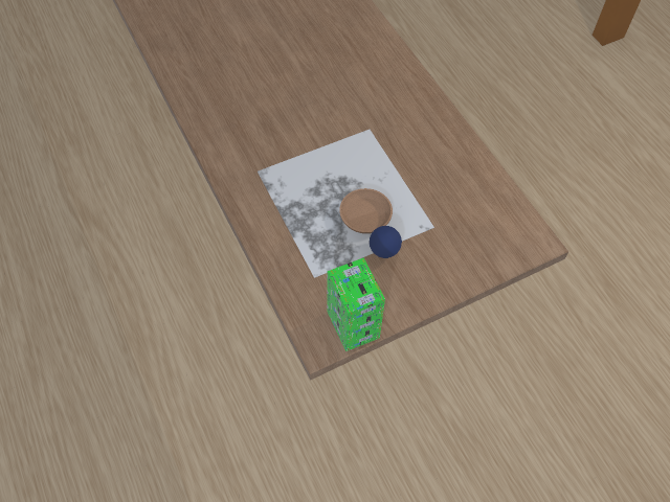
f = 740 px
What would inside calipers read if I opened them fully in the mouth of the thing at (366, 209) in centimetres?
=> 8.9
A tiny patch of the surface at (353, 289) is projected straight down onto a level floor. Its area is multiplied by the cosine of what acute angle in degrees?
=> 0
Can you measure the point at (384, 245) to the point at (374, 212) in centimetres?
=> 10.9
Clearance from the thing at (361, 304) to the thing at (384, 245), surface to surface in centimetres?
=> 8.0
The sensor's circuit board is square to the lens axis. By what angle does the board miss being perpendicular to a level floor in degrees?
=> 59
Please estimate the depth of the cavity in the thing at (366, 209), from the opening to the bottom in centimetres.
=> 1.4
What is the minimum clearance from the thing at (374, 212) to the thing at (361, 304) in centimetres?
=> 12.6
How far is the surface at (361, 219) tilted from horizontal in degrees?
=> 0
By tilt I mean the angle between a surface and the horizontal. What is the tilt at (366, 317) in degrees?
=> 90
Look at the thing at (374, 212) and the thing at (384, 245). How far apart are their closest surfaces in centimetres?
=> 0.7
